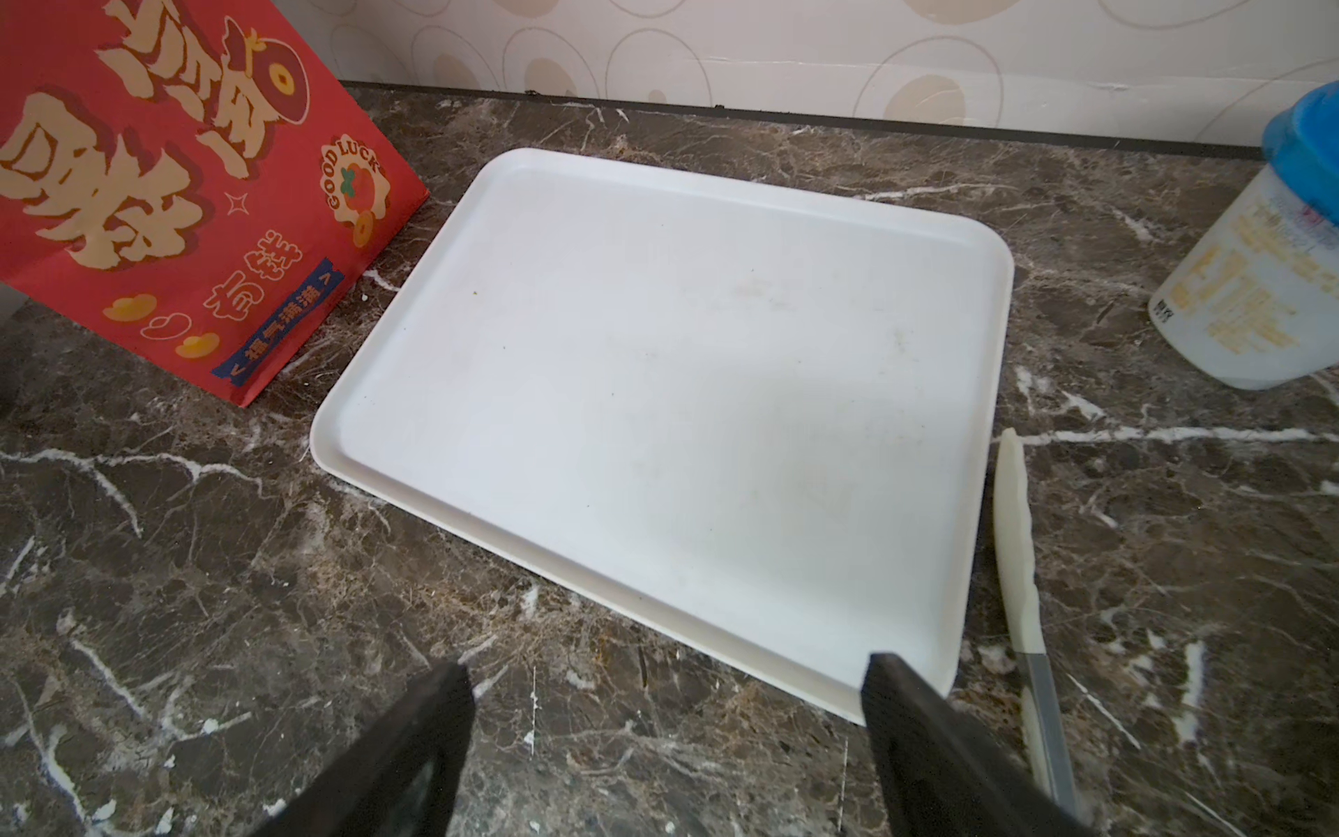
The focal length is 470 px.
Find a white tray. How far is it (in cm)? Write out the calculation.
Position in the image: (671, 376)
Opposite edges: (342, 376), (982, 481)
Size in the image = √((982 - 342)² + (481 - 376)²) = 649 px
Physical size ≈ 38.6 cm
Depth = focal length · physical size / size in the image = 470 · 38.6 / 649 = 28.0 cm
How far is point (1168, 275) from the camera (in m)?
0.264
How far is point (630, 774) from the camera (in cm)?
21.1
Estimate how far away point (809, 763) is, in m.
0.203
